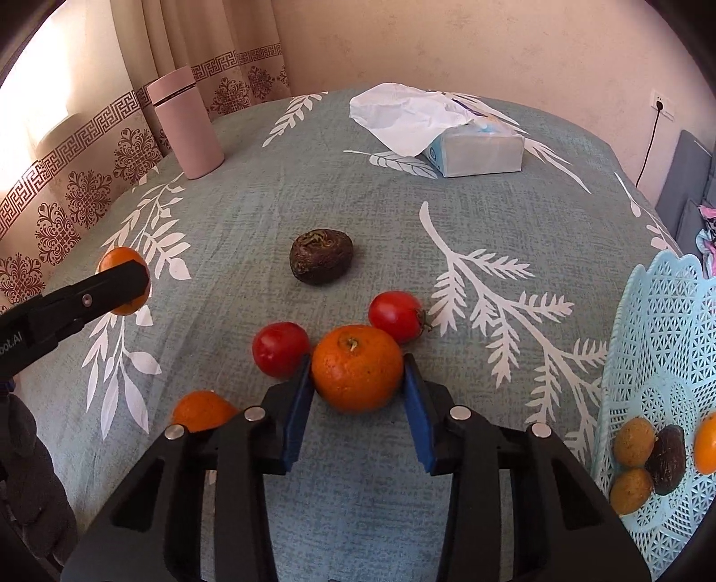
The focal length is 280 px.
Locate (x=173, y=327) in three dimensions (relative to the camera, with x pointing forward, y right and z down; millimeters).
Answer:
(165, -129, 24)

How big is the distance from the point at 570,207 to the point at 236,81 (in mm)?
772

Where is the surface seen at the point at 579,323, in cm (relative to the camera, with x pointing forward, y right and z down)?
(12.7, 13.7, 1.9)

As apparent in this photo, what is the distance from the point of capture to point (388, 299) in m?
0.131

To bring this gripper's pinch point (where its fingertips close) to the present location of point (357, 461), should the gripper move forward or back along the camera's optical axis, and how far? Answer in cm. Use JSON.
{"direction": "back", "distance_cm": 2.2}

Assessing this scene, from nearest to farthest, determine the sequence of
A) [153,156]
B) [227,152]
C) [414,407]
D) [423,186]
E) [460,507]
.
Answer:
[460,507], [414,407], [423,186], [227,152], [153,156]

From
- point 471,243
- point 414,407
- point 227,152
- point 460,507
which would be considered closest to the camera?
point 460,507

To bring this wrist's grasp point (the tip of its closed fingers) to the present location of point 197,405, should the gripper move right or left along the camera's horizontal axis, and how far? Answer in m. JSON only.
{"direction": "left", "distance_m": 0.068}

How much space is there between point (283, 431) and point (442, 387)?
0.188ft

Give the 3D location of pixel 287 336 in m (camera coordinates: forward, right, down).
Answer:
(0.124, -0.031, 0.020)

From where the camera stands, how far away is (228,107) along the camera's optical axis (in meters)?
0.569

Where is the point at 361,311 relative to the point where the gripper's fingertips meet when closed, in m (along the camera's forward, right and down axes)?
(0.026, 0.003, -0.026)

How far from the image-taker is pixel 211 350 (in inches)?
5.96

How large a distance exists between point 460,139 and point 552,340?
0.558ft

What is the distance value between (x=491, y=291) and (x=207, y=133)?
378 millimetres

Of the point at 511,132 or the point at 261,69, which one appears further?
the point at 261,69

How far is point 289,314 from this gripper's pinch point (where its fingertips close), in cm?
5.6

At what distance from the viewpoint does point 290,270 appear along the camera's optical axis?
0.182m

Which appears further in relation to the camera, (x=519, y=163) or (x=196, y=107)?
(x=196, y=107)

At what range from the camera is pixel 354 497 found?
0.318 feet

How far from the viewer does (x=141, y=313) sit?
17.7 cm

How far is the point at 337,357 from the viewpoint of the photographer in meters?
0.106

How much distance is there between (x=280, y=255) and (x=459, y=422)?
0.526 feet

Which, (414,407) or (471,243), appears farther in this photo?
(471,243)

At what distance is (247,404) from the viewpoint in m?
0.129

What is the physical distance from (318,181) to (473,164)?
14.3 centimetres

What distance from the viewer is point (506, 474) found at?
0.305 feet
